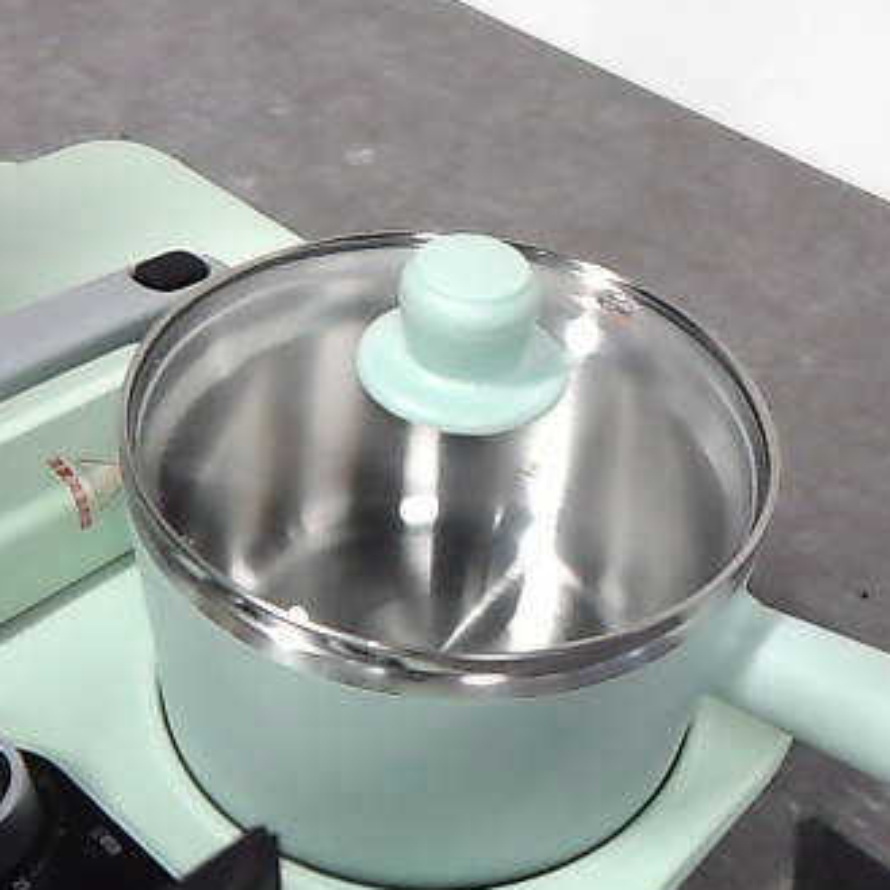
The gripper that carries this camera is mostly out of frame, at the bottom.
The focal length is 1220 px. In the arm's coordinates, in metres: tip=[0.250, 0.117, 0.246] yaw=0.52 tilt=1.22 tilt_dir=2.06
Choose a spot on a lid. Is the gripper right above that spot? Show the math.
Lid: pixel (385, 393)
Spot straight below the gripper: below the picture
Error right in the picture ≈ -0.030 m
Error up in the picture ≈ 0.159 m
Picture right, in the arm's axes = (cos(yaw), sin(yaw)) = (cos(0.52), sin(0.52)) = (0.868, 0.497)
Picture up, in the arm's axes = (-sin(yaw), cos(yaw)) = (-0.497, 0.868)
Move = error right × picture right + error up × picture up = -0.030 × (0.868, 0.497) + 0.159 × (-0.497, 0.868) = (-0.105, 0.123) m
Target = tip + move = (0.250, 0.117) + (-0.105, 0.123) = (0.145, 0.240) m
Distance to move = √((-0.105)² + 0.123²) = 0.162 m
Lined up (within 0.02 m)? 0.162 ≥ 0.02, so no
